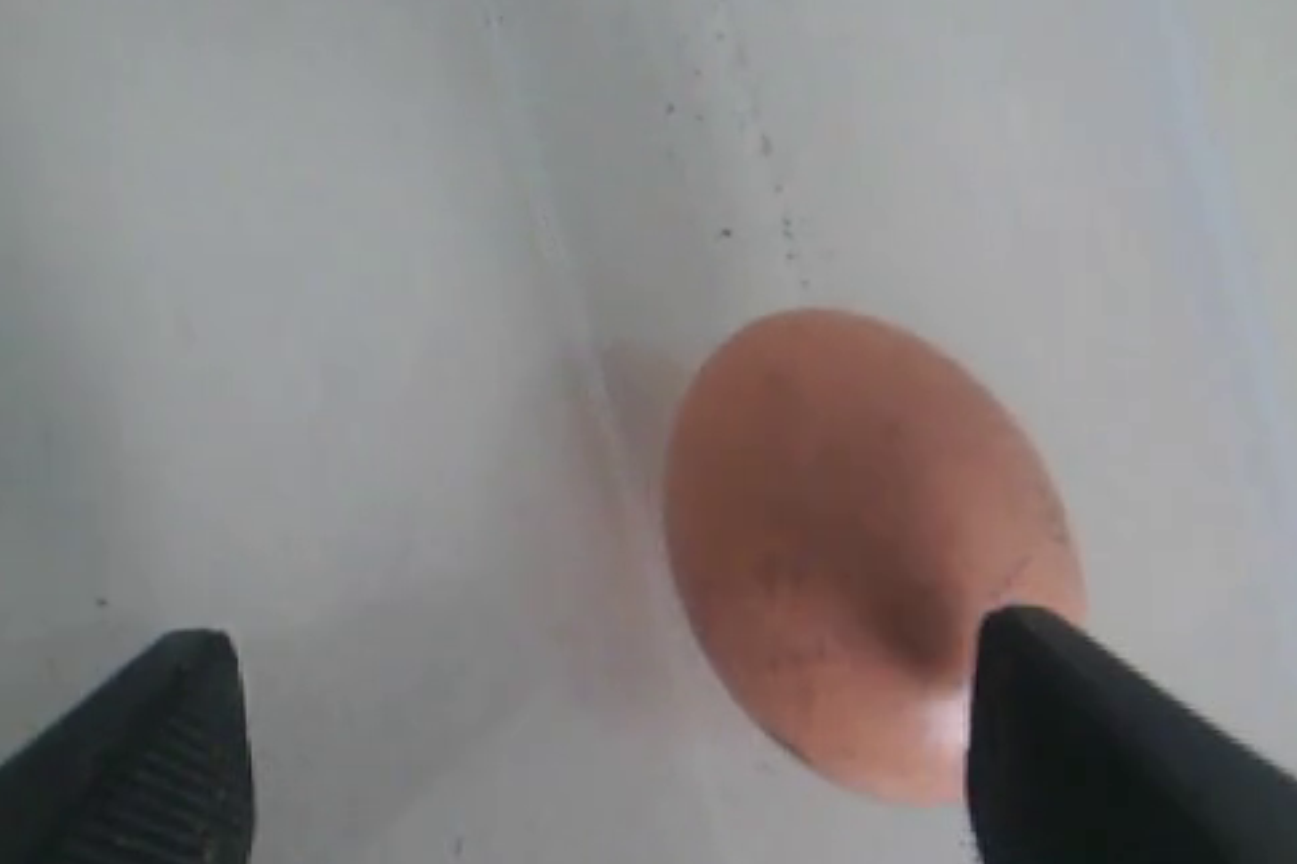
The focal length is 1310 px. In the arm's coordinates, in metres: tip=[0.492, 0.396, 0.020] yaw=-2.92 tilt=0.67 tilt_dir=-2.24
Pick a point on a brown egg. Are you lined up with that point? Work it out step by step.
Brown egg: at (857, 506)
Where the gripper would land if lowered vertically: (403, 646)
Error right in the picture: about 0.022 m
Error up in the picture: about 0.021 m
Picture right, in the arm's axes = (cos(yaw), sin(yaw)) = (cos(-2.92), sin(-2.92)) = (-0.976, -0.220)
Picture up, in the arm's axes = (-sin(yaw), cos(yaw)) = (0.220, -0.976)
Move = error right * picture right + error up * picture up = 0.022 * (-0.976, -0.220) + 0.021 * (0.220, -0.976) = (-0.017, -0.025) m
New position = tip + move = (0.492, 0.396) + (-0.017, -0.025) = (0.475, 0.371) m
Distance to move = sqrt((-0.017)^2 + (-0.025)^2) = 0.030 m
Lined up (within 0.02 m)? 0.030 >= 0.02, so no
